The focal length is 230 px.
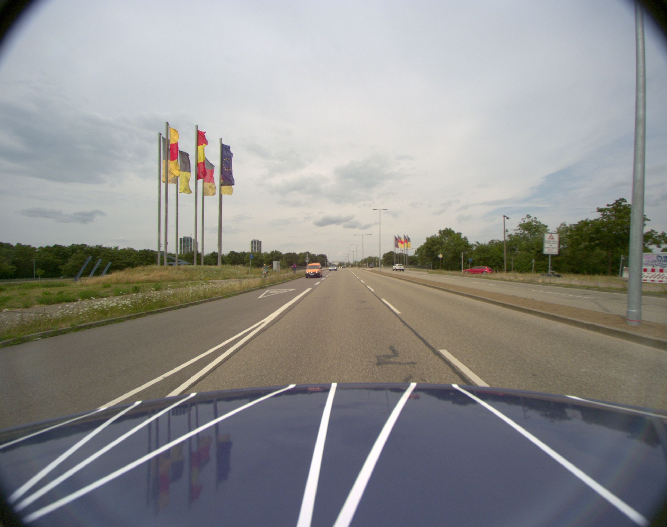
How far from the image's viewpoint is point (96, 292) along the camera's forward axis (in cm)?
1435

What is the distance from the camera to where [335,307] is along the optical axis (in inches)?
366

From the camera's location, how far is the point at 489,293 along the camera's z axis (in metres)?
12.2

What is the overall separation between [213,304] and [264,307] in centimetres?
326

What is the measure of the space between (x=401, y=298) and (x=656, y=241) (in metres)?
43.4

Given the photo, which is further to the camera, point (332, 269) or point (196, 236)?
point (332, 269)

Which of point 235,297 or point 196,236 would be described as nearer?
point 235,297

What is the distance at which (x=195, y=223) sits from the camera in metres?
30.7

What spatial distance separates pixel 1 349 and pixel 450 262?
57.4 m

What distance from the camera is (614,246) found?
30.7 meters

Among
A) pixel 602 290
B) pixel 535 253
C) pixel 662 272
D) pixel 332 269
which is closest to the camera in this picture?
pixel 602 290

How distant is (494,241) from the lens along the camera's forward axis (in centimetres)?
5228

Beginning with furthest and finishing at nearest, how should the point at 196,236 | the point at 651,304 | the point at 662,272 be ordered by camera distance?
the point at 196,236 → the point at 662,272 → the point at 651,304

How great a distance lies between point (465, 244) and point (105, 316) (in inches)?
2142

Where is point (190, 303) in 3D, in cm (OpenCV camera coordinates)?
(-666, 170, 1077)

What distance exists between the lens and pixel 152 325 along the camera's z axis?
24.5ft

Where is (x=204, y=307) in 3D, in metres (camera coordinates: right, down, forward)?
(-5.84, 1.85, 10.48)

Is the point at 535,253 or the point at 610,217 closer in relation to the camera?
the point at 610,217

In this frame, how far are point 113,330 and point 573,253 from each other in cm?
5052

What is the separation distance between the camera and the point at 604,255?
38640mm

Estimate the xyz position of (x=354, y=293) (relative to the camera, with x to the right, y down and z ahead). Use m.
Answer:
(1.17, 1.57, 13.62)

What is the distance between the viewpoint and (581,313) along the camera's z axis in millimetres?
7284

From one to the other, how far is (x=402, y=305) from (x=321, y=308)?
3.20 m
